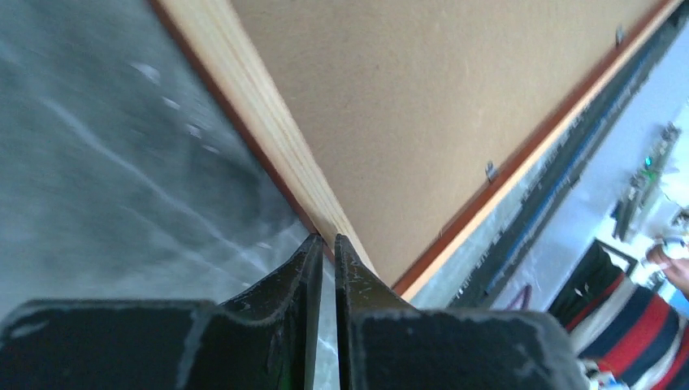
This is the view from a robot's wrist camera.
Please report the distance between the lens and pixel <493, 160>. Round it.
Looks like 10 in.
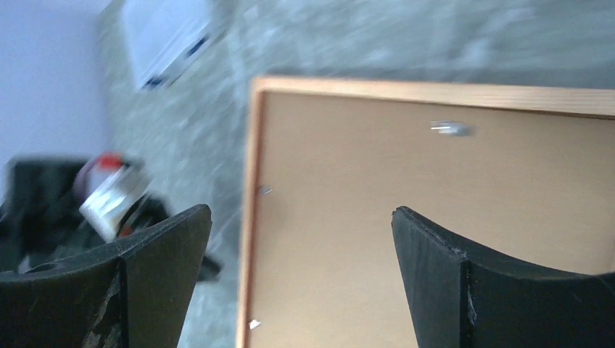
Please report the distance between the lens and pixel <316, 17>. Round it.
Looks like 12 in.
